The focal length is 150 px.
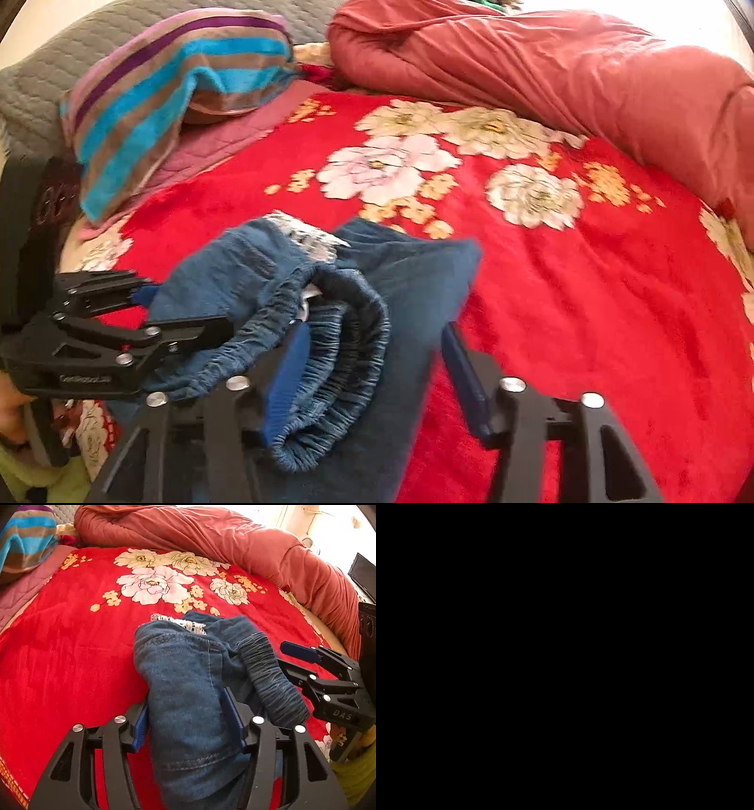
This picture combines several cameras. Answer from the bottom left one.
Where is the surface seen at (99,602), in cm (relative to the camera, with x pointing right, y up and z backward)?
(-14.8, 9.2, -20.6)

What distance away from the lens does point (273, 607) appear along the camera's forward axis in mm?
358

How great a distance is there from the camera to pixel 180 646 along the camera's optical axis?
12.1cm

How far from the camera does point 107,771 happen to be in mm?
39

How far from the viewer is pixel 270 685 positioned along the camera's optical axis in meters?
0.115

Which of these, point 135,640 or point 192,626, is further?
point 192,626

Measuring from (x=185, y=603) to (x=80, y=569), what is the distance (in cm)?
31.0

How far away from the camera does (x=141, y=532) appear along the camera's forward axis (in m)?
0.374

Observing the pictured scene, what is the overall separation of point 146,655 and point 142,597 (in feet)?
0.537

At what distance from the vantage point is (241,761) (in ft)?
0.259

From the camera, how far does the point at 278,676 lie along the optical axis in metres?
0.118

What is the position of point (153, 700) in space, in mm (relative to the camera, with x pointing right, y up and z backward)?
(-22, -28, -94)

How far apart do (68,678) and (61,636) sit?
73mm

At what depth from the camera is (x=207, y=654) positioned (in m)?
0.130

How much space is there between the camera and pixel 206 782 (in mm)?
69

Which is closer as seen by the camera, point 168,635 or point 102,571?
point 168,635

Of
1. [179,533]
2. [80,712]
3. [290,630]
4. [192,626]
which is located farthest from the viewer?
[179,533]

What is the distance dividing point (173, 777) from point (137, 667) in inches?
3.40

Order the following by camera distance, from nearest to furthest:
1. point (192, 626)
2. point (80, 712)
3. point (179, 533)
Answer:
1. point (80, 712)
2. point (192, 626)
3. point (179, 533)

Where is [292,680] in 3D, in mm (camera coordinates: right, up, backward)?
(97, -21, -112)

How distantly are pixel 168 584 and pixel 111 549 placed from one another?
11.63 inches

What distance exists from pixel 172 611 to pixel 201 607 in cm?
5.7

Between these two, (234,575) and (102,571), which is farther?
(234,575)
